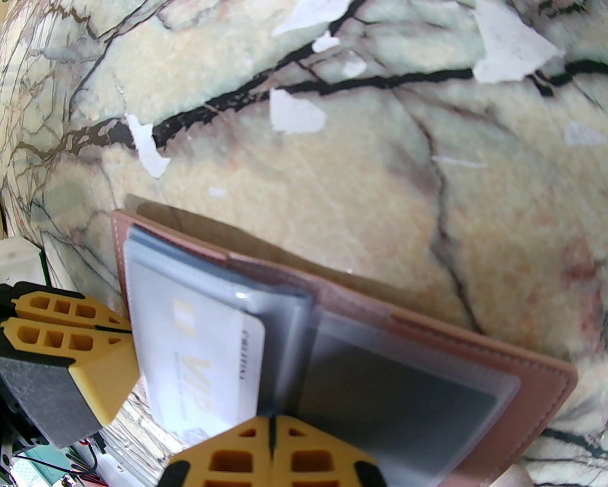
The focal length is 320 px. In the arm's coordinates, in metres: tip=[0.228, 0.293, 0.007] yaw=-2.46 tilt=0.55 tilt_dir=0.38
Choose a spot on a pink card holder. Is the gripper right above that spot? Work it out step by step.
Pink card holder: pixel (474, 352)
Where the gripper would land: (281, 404)
Gap right in the picture ≈ 0.049 m
Gap up in the picture ≈ 0.032 m
Picture right, in the arm's axes = (cos(yaw), sin(yaw)) = (cos(-2.46), sin(-2.46)) = (-0.777, -0.630)
Picture up, in the arm's axes = (-sin(yaw), cos(yaw)) = (0.630, -0.777)
Move = gap right × picture right + gap up × picture up = 0.049 × (-0.777, -0.630) + 0.032 × (0.630, -0.777) = (-0.018, -0.056) m
Goal = tip + move = (0.228, 0.293) + (-0.018, -0.056) = (0.210, 0.237) m
Length of the move = √((-0.018)² + (-0.056)²) = 0.059 m
Lined up (within 0.02 m)? 0.059 ≥ 0.02, so no
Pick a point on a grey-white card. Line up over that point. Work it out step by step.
Grey-white card: pixel (190, 352)
Where the gripper would land: (281, 404)
Gap right in the picture ≈ -0.029 m
Gap up in the picture ≈ 0.013 m
Picture right, in the arm's axes = (cos(yaw), sin(yaw)) = (cos(-2.46), sin(-2.46)) = (-0.777, -0.630)
Picture up, in the arm's axes = (-sin(yaw), cos(yaw)) = (0.630, -0.777)
Move = gap right × picture right + gap up × picture up = -0.029 × (-0.777, -0.630) + 0.013 × (0.630, -0.777) = (0.031, 0.008) m
Goal = tip + move = (0.228, 0.293) + (0.031, 0.008) = (0.259, 0.301) m
Length of the move = √(0.031² + 0.008²) = 0.032 m
Already lined up (within 0.02 m)? 0.032 ≥ 0.02, so no
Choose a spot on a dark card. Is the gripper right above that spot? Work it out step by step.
Dark card: pixel (403, 404)
Where the gripper would land: (281, 404)
Gap right in the picture ≈ 0.036 m
Gap up in the picture ≈ 0.014 m
Picture right, in the arm's axes = (cos(yaw), sin(yaw)) = (cos(-2.46), sin(-2.46)) = (-0.777, -0.630)
Picture up, in the arm's axes = (-sin(yaw), cos(yaw)) = (0.630, -0.777)
Move = gap right × picture right + gap up × picture up = 0.036 × (-0.777, -0.630) + 0.014 × (0.630, -0.777) = (-0.019, -0.034) m
Goal = tip + move = (0.228, 0.293) + (-0.019, -0.034) = (0.209, 0.259) m
Length of the move = √((-0.019)² + (-0.034)²) = 0.039 m
Lined up (within 0.02 m)? 0.039 ≥ 0.02, so no
